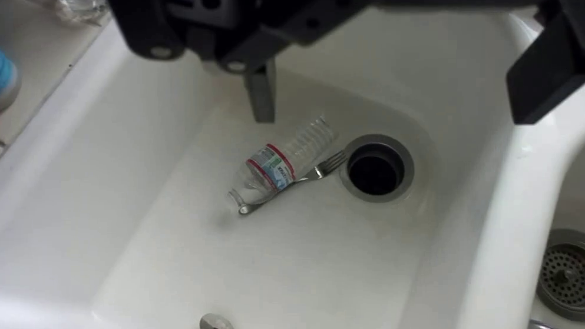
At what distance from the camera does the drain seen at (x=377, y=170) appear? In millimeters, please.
Roughly 426 millimetres.
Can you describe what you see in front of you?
I'm looking down into a white sink with a round, dark drain opening. A clear plastic bottle with a red-edged label is lying beside a metal fork near the drain. Dark gripper parts show at the top of the view, and part of a second sink with its own drain is visible on the right.
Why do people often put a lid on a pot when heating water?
A lid traps heat and steam, so the water boils faster and uses less energy.
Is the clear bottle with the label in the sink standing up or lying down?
Lying on its side.
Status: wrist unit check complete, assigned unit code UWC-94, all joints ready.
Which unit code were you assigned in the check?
The assigned unit code is UWC-94.
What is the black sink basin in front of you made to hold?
Water, but the basin is white, not black.
